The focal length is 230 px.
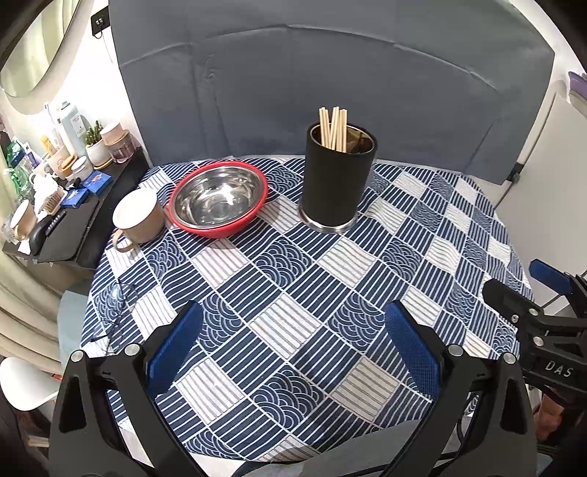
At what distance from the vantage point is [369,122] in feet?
1.467

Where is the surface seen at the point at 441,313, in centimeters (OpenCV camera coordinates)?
(25.2, 12.5, 30.6)

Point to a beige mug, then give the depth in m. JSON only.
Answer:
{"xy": [138, 217], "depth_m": 0.325}

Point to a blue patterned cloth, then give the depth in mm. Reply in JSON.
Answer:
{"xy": [330, 279], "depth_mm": 346}

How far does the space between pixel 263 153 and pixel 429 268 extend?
1.455 feet

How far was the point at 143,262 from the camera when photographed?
13.64 inches

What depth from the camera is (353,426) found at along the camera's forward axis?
0.694 ft

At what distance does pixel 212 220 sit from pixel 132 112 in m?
0.367

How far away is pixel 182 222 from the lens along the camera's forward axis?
331 mm

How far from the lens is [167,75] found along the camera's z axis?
328 millimetres

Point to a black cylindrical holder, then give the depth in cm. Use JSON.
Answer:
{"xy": [336, 184], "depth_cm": 32.0}

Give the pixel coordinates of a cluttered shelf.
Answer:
(55, 191)

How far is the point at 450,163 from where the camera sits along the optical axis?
20.42 inches

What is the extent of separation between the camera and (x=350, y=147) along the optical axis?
1.151ft

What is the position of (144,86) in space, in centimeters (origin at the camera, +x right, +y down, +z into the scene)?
(-33.0, -34.0, 33.4)

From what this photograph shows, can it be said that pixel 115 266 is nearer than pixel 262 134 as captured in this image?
Yes

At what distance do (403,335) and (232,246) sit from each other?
0.329 metres

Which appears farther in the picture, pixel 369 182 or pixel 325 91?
pixel 369 182

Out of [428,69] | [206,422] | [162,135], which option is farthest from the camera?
[162,135]

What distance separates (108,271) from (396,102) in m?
0.695

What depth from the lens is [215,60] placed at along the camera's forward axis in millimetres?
321
